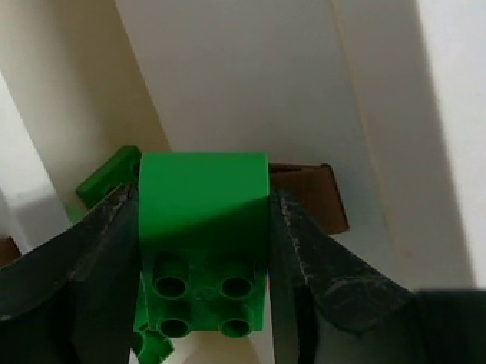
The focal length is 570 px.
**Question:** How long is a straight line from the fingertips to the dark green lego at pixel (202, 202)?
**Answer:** Approx. 2.2cm.

